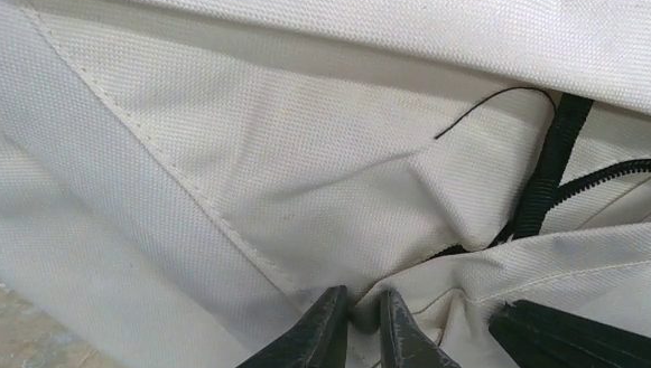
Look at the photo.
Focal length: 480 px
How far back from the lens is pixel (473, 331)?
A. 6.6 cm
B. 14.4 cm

B

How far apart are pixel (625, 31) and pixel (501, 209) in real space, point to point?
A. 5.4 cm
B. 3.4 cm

A

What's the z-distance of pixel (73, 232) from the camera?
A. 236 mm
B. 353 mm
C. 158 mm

C

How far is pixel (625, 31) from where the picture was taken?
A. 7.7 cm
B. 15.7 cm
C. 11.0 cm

C

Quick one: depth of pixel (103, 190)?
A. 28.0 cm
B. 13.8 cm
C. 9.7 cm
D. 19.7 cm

B

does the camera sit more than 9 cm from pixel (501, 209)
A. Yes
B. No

A

